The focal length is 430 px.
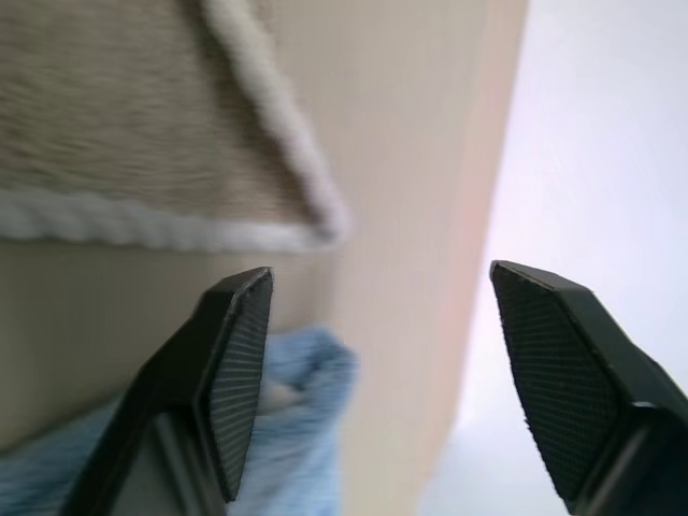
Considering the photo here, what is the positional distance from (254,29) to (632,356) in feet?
0.311

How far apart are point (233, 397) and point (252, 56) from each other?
0.074 meters

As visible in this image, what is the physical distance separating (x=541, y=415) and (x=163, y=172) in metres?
0.086

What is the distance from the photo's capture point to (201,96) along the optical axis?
0.090 meters

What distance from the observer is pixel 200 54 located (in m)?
0.087

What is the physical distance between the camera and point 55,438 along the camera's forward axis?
0.248 feet

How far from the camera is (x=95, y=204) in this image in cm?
7.6

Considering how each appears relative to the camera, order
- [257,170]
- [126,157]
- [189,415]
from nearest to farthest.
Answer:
[189,415], [126,157], [257,170]

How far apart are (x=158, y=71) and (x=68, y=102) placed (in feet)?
0.060

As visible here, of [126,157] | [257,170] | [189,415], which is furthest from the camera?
[257,170]

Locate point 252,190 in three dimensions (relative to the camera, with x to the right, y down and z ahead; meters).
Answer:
(-0.023, -0.017, 0.111)

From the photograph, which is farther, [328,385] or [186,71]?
[328,385]

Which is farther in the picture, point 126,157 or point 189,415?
point 126,157

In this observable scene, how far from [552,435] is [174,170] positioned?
0.289 ft

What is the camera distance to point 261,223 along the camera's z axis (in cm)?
11.8

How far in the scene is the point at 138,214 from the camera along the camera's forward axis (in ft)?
0.272

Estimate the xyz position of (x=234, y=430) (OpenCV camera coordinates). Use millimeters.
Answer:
(-17, 29, 70)

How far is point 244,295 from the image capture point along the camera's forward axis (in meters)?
0.076

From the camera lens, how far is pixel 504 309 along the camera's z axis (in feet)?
0.309

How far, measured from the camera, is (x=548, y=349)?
0.244ft

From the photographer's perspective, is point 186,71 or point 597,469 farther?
point 186,71

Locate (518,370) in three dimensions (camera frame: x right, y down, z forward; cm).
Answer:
(3.7, 2.3, 8.7)

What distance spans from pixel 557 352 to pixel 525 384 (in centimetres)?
1.5
